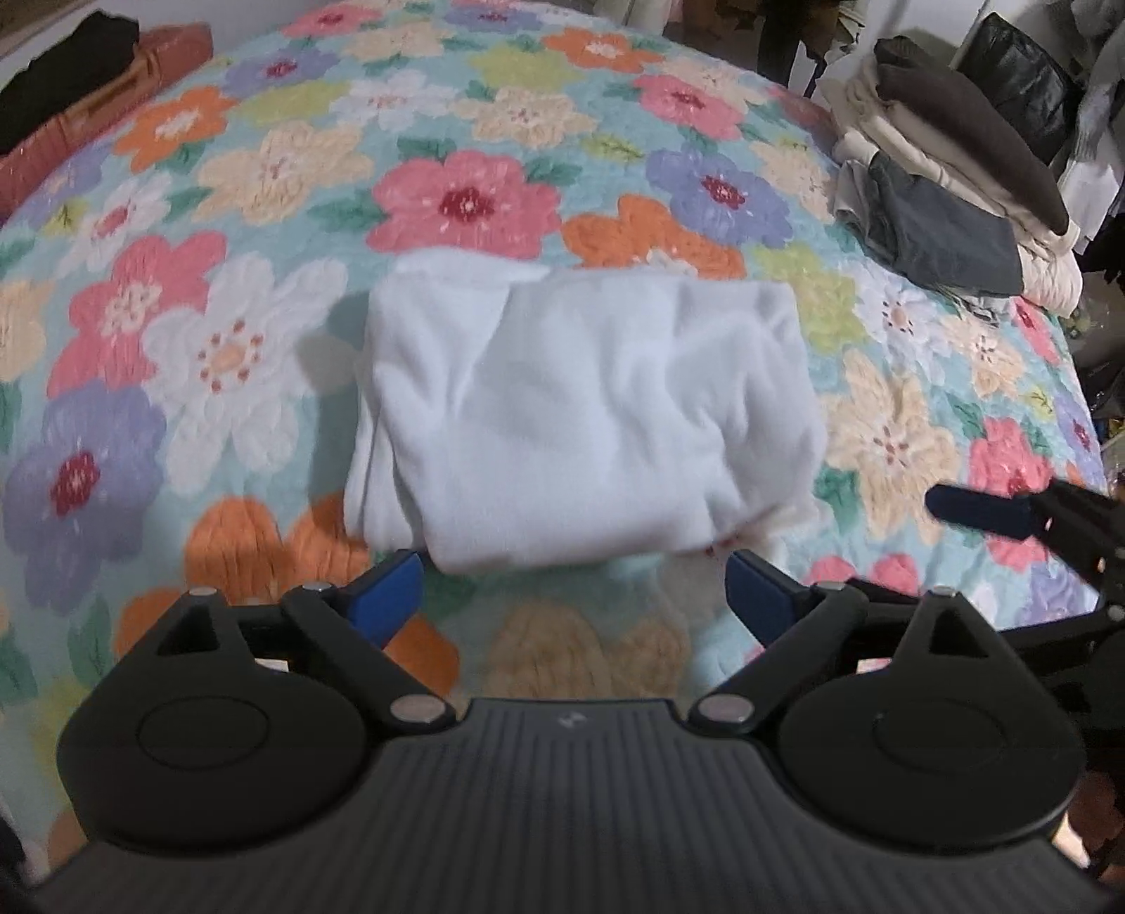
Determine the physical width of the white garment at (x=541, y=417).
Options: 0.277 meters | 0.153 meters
0.153 meters
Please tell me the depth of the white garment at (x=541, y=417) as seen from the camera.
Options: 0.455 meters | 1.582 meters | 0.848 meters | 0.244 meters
0.244 meters
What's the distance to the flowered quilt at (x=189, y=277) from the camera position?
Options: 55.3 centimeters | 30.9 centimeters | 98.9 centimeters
30.9 centimeters
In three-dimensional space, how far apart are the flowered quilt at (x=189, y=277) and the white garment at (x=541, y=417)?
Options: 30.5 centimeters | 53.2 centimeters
30.5 centimeters
